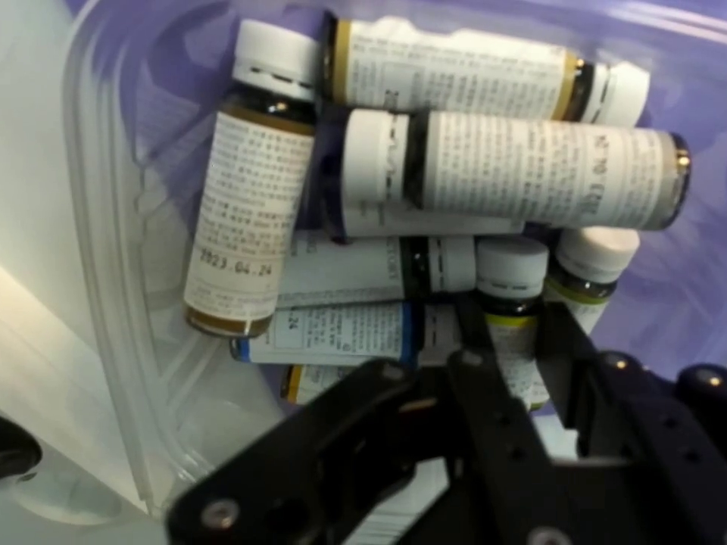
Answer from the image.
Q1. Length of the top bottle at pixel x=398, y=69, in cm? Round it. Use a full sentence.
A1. Measured along its longest side, the top bottle at pixel x=398, y=69 is about 7cm.

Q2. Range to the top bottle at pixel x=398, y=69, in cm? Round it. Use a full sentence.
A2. The range from the camera to the top bottle at pixel x=398, y=69 is 12cm.

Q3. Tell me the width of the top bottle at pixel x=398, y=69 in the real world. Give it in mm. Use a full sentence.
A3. The physical width of the top bottle at pixel x=398, y=69 comes out to 17mm.

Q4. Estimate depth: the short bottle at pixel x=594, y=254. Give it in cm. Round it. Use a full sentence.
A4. The short bottle at pixel x=594, y=254 appears at a camera distance of 15cm.

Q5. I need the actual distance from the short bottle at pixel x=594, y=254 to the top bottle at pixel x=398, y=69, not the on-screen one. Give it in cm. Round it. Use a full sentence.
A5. The actual distance between the short bottle at pixel x=594, y=254 and the top bottle at pixel x=398, y=69 is close to 7cm.

